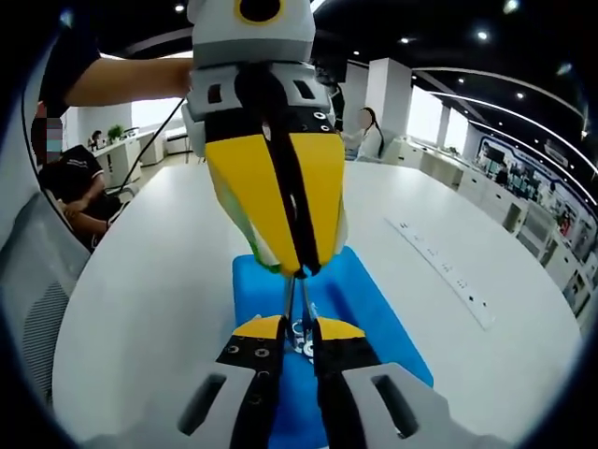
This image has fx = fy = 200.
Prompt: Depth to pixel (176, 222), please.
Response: 0.304 m

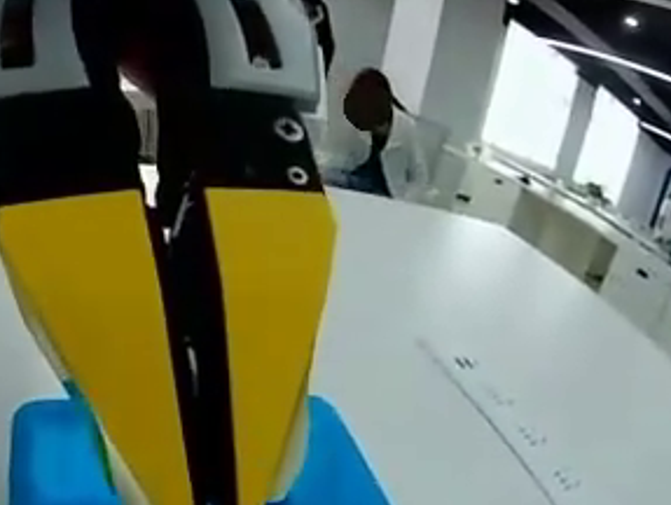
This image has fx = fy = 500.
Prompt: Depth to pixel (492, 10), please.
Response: 3.916 m

